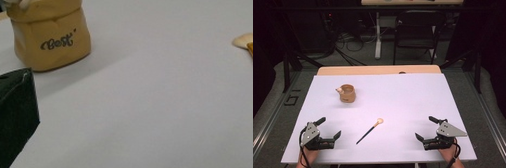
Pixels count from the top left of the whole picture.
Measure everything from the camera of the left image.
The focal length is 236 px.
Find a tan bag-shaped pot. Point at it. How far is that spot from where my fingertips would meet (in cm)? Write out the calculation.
Where the fingertips would meet: pixel (156, 89), depth ≈ 11.2 cm
Tan bag-shaped pot: pixel (50, 24), depth ≈ 22.5 cm
Forward = object depth − fingertip depth = 22.5 − 11.2 = 11.3 cm
Right of the fingertips ≈ -9.0 cm
Down from the fingertips ≈ -5.6 cm
Straight-line distance = √(forward² + right² + down²) = √(11.3² + (-9.0)² + (-5.6)²) = 15.5 cm
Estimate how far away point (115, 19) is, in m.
0.342
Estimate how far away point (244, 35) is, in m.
0.272
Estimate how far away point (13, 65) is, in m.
0.260
